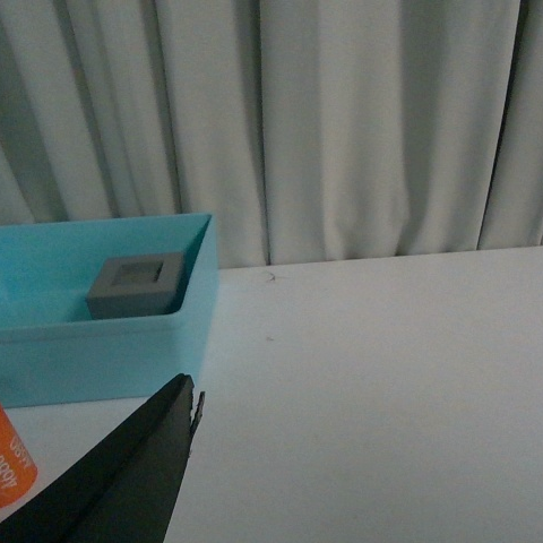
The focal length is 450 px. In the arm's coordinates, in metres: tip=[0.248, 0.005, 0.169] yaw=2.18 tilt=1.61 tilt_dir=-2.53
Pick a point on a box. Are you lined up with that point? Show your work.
Box: pixel (72, 352)
Spot straight below the gripper: below the picture
Offset right in the picture ≈ -0.245 m
Offset up in the picture ≈ 0.257 m
Picture right, in the arm's axes = (cos(yaw), sin(yaw)) = (cos(2.18), sin(2.18)) = (-0.572, 0.820)
Picture up, in the arm's axes = (-sin(yaw), cos(yaw)) = (-0.820, -0.572)
Move = offset right × picture right + offset up × picture up = -0.245 × (-0.572, 0.820) + 0.257 × (-0.820, -0.572) = (-0.071, -0.348) m
Goal = tip + move = (0.248, 0.005) + (-0.071, -0.348) = (0.177, -0.343) m
Distance to move = √((-0.071)² + (-0.348)²) = 0.355 m
Lined up (within 0.02 m)? 0.355 ≥ 0.02, so no
